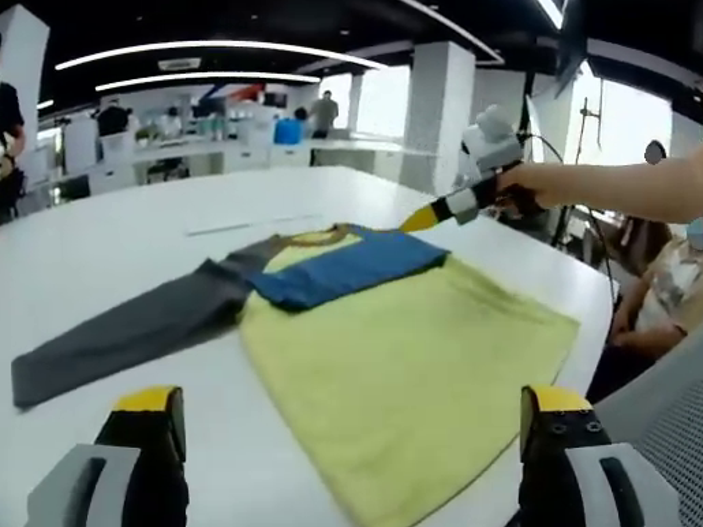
Operator: I'm trying to figure out how much farther back the surface at <198, 159> is than the surface at <545, 407>. Any idea?
Robot: roughly 384.0 centimetres
Operator: In the actual world, the surface at <356, 459> is how far from the surface at <527, 328>?
Robot: roughly 26.1 centimetres
Operator: Ranking the surface at <527, 328> and the surface at <356, 459> by distance from the camera, which comes out farther?
Robot: the surface at <527, 328>
Operator: How far away from the viewer does the surface at <423, 44> sit?
Robot: roughly 357.3 centimetres
Operator: What is the distance between the camera and the surface at <403, 402>?
Robot: roughly 20.7 centimetres
Operator: In the actual world, the surface at <423, 44> is how far from the surface at <198, 159>?
Robot: roughly 404.1 centimetres
